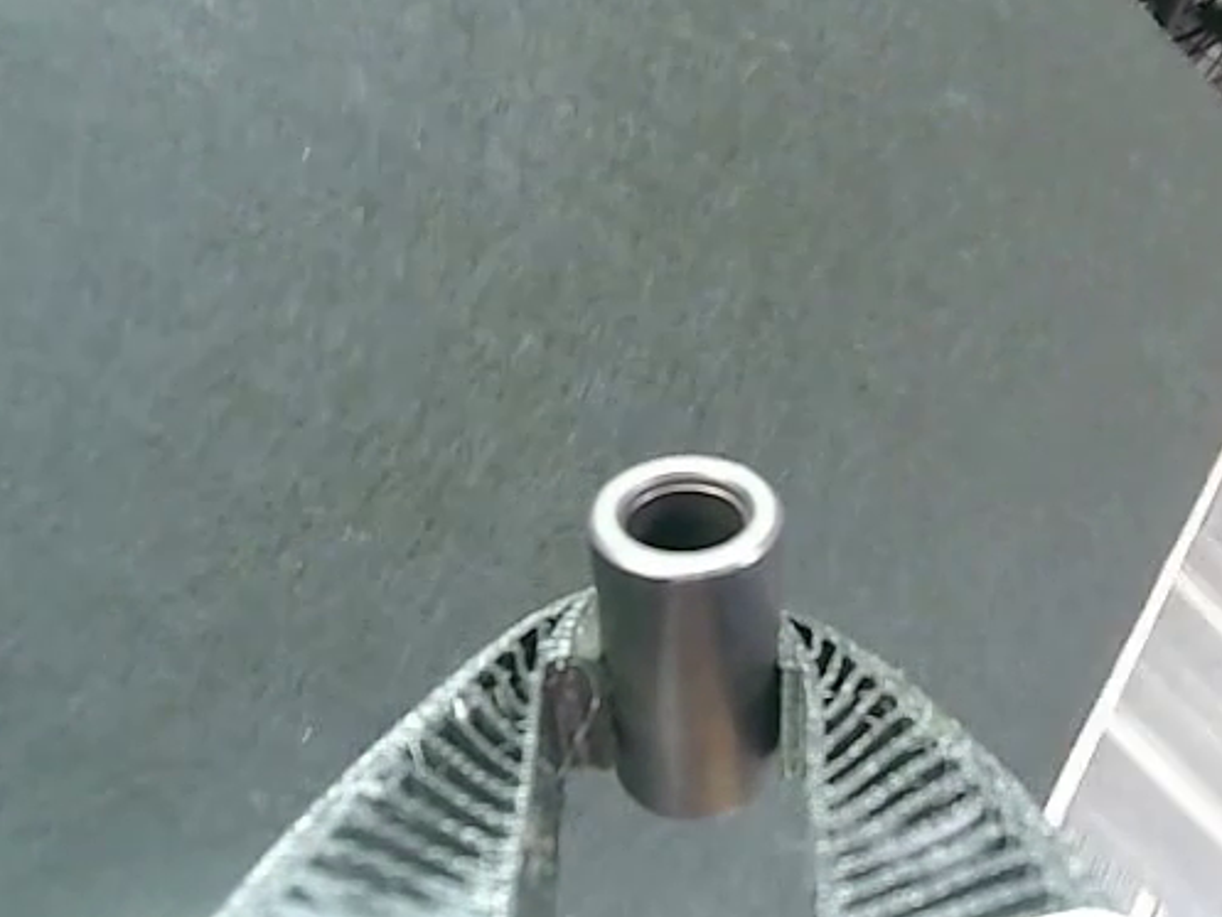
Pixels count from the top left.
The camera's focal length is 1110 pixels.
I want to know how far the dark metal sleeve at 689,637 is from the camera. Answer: The camera is 10.9cm from the dark metal sleeve at 689,637.
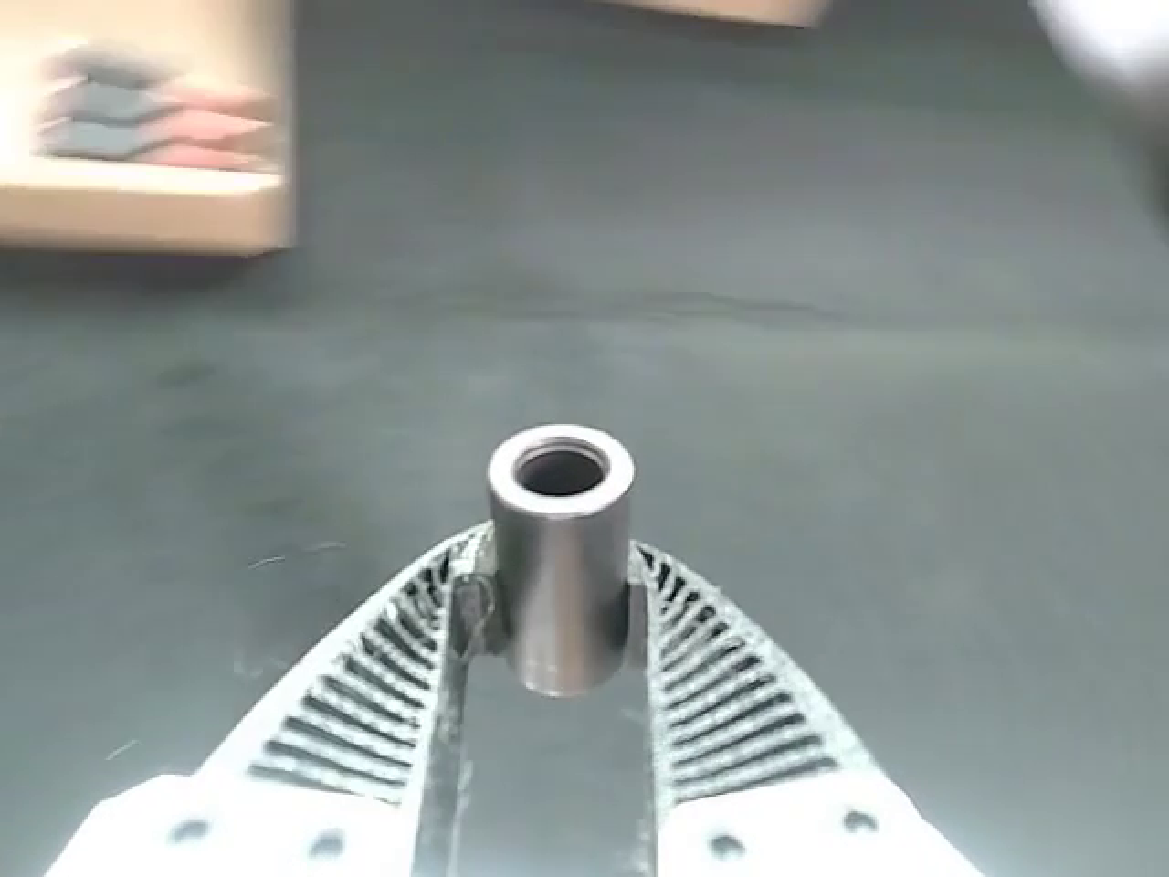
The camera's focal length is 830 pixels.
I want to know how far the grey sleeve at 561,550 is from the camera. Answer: The camera is 11.0cm from the grey sleeve at 561,550.
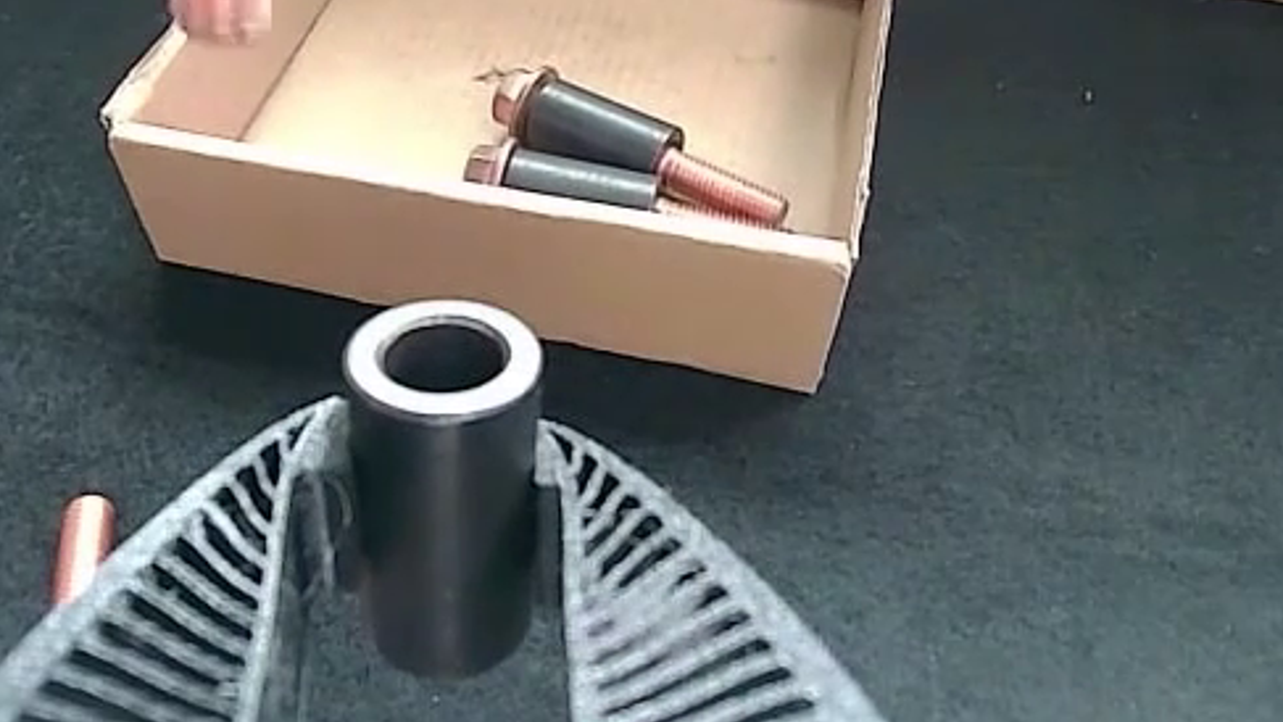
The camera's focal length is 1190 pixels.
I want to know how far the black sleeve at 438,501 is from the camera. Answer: The camera is 11.2cm from the black sleeve at 438,501.
